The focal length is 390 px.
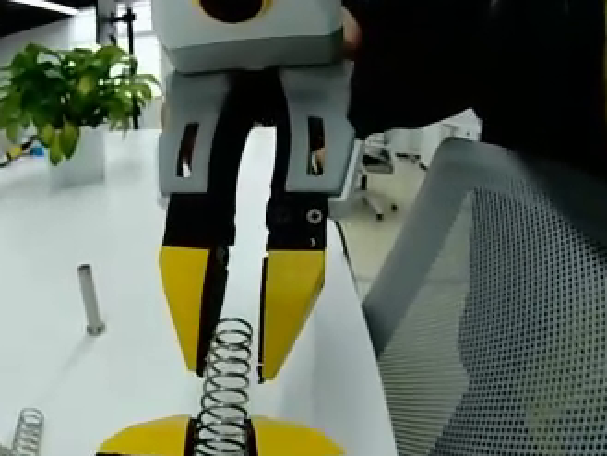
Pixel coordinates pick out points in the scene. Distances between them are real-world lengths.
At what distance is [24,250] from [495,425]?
52.5cm

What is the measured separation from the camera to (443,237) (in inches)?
11.98

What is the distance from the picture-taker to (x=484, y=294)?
241 mm

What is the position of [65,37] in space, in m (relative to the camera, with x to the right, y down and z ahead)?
(-3.701, -3.189, 4.942)

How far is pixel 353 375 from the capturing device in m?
0.260

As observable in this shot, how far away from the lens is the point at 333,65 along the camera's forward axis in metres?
0.158

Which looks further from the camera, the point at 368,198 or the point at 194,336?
the point at 368,198

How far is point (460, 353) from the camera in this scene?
0.240m

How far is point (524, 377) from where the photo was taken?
0.574 ft

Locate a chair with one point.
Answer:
(571, 388)

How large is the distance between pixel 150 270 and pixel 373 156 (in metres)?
2.842

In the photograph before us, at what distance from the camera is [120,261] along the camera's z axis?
1.325 ft

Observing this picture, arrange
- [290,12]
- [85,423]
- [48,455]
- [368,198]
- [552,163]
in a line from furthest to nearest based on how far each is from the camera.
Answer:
[368,198] > [552,163] > [85,423] > [48,455] > [290,12]

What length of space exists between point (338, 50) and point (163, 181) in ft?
0.300

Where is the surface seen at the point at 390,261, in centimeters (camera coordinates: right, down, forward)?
(8.0, 3.0, 35.2)

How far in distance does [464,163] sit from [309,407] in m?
0.214

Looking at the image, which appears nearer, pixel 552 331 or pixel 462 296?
pixel 552 331

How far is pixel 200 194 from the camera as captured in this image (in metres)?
0.147
